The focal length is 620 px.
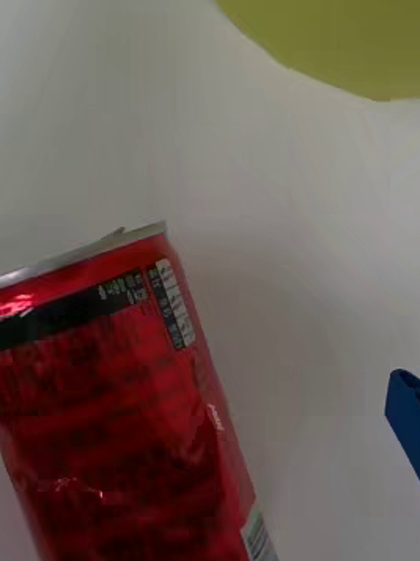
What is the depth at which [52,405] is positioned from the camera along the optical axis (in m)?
0.121

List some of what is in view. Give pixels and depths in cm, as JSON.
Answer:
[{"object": "glossy red can", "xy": [125, 467], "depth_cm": 12.3}]

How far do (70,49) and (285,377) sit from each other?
11.5 centimetres

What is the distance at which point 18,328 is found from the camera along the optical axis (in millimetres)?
119

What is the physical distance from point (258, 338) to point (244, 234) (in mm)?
31

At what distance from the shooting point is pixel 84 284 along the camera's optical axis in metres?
0.119

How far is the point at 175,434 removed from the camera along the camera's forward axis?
0.127m

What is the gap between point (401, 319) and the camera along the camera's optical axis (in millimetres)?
201

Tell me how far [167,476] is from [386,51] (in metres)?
0.119

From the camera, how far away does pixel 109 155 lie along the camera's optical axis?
0.569 feet

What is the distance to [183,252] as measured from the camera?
180 millimetres

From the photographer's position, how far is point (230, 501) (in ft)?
0.438

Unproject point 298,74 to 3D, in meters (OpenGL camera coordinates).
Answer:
(0.028, 0.064, -0.191)

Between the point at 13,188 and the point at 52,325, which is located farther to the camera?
the point at 13,188

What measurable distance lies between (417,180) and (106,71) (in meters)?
0.105

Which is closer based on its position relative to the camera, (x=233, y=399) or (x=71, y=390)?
(x=71, y=390)

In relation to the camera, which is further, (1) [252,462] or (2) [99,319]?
(1) [252,462]

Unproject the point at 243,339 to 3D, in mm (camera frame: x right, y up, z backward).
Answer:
(9, -17, -186)
